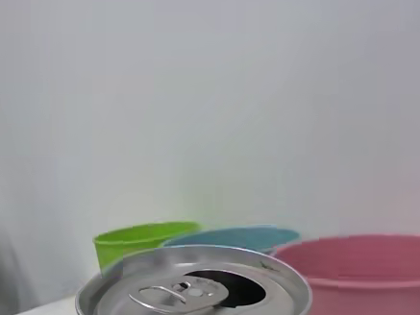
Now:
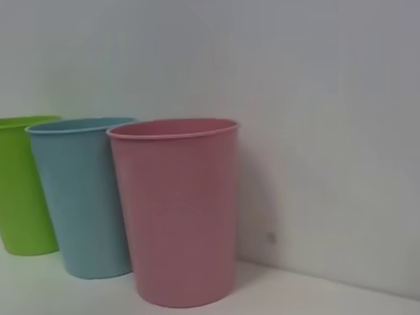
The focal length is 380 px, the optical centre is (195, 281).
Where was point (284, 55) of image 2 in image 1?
out of view
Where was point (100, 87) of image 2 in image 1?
[250, 194]
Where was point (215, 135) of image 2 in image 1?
out of view
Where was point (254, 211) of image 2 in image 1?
out of view
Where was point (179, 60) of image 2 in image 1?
[365, 160]
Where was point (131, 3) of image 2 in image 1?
[299, 98]
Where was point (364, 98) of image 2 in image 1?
out of view
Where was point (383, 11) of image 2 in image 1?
out of view
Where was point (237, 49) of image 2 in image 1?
out of view
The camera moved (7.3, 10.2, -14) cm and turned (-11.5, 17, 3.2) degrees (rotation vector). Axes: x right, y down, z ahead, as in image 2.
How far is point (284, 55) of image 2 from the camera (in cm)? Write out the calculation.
Same point in image 1: out of view, so can't triangulate
Depth ≈ 46.1 cm
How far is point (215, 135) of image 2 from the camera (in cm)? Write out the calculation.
Same point in image 1: out of view, so can't triangulate
Depth ≈ 41.1 cm
